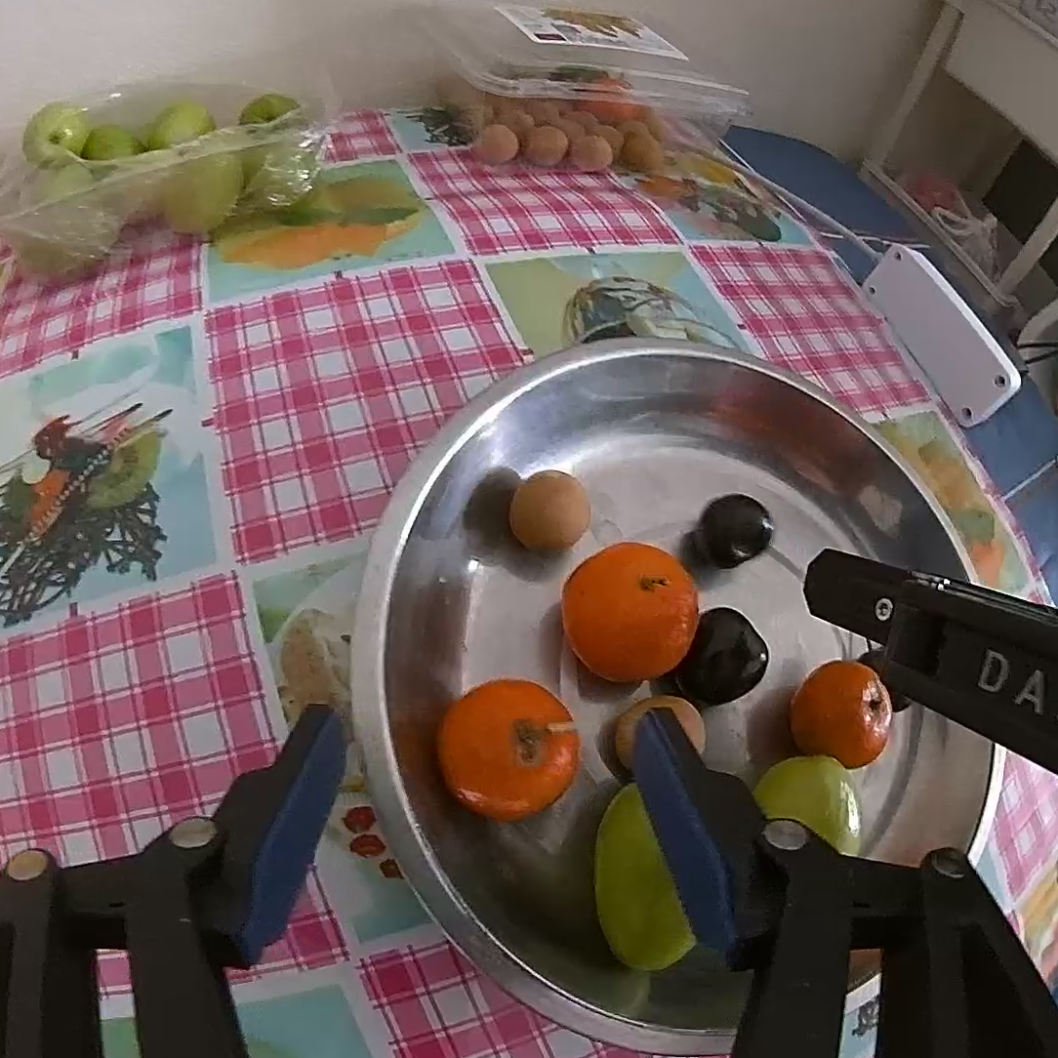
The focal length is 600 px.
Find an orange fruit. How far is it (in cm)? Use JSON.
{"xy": [631, 603], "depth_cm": 15.9}
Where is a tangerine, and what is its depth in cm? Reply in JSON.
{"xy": [838, 713], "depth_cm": 15.9}
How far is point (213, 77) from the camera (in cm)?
26.2
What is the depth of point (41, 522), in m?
0.18
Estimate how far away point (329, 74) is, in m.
0.30
